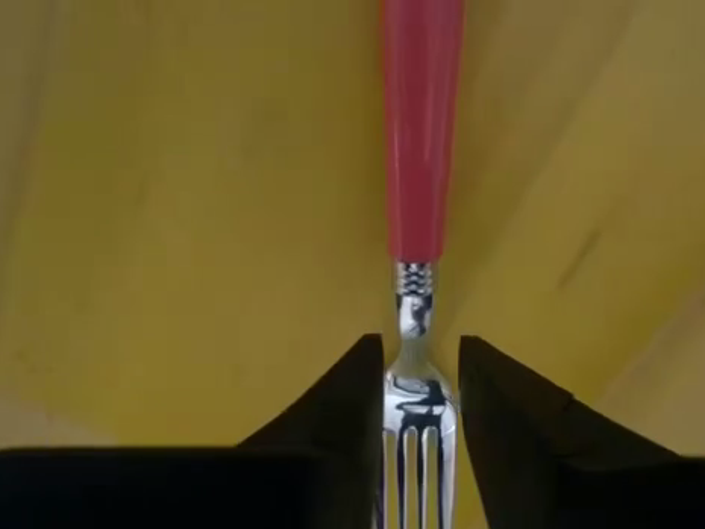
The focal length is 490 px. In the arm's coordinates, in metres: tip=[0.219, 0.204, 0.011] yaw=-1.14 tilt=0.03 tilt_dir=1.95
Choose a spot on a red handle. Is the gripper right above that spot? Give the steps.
Red handle: at (422, 137)
Where the gripper would land: (431, 330)
Offset right in the picture ≈ -0.003 m
Offset up in the picture ≈ 0.048 m
Picture right, in the arm's axes = (cos(yaw), sin(yaw)) = (cos(-1.14), sin(-1.14)) = (0.418, -0.909)
Picture up, in the arm's axes = (-sin(yaw), cos(yaw)) = (0.909, 0.418)
Move = offset right · picture right + offset up · picture up = -0.003 · (0.418, -0.909) + 0.048 · (0.909, 0.418) = (0.042, 0.023) m
New position = tip + move = (0.219, 0.204) + (0.042, 0.023) = (0.261, 0.227) m
Distance to move = √(0.042² + 0.023²) = 0.048 m
Lined up (within 0.02 m)? 0.048 ≥ 0.02, so no
